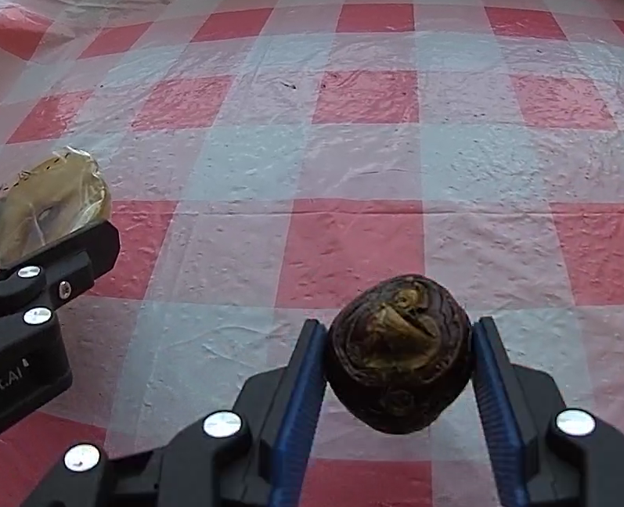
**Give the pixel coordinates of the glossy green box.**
The camera can't see the glossy green box from here.

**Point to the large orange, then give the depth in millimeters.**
I can't spot any large orange.

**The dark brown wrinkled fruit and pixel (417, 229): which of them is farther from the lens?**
Pixel (417, 229) is more distant.

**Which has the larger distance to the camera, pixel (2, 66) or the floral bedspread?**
I don't see a floral bedspread.

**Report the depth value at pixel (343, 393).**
I'd estimate 113 mm.

